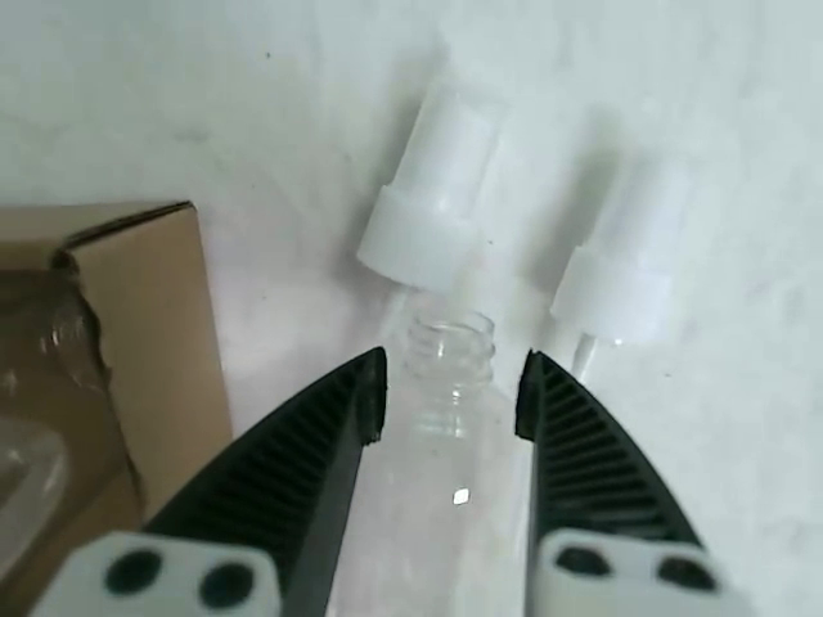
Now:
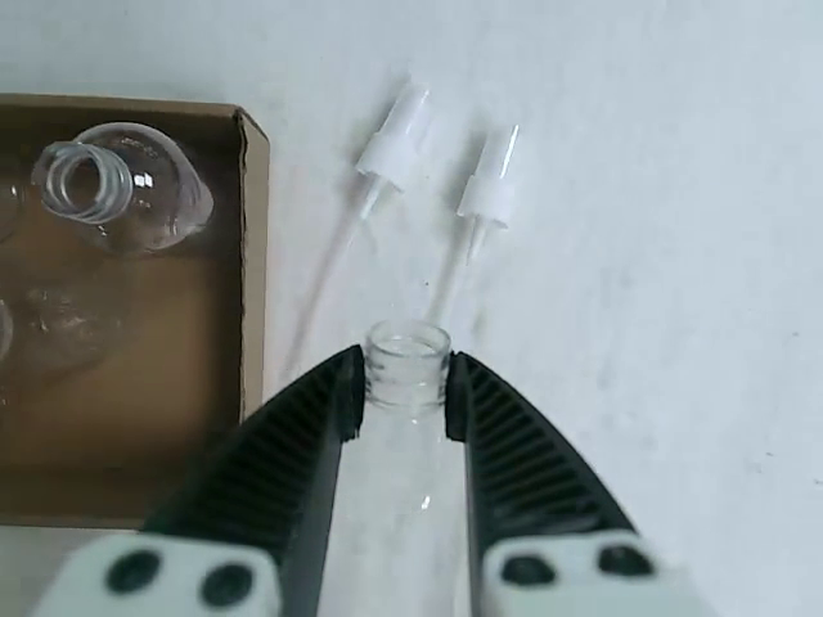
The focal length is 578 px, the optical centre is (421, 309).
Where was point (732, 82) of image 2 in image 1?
out of view
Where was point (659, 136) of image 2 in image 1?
out of view
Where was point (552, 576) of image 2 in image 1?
on the gripper
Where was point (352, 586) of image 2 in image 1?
out of view
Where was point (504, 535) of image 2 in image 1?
on the gripper
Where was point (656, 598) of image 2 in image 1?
on the gripper
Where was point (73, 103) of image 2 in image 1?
out of view
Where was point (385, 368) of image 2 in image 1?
moved
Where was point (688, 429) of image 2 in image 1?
out of view
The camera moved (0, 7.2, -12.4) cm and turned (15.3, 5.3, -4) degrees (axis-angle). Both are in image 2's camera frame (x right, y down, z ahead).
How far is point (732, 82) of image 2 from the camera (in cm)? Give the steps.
Match in image 1: out of view, so can't triangulate
Estimated depth ~ 29.5 cm
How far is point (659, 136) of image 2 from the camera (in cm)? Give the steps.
Match in image 1: out of view, so can't triangulate
Estimated depth ~ 29.3 cm
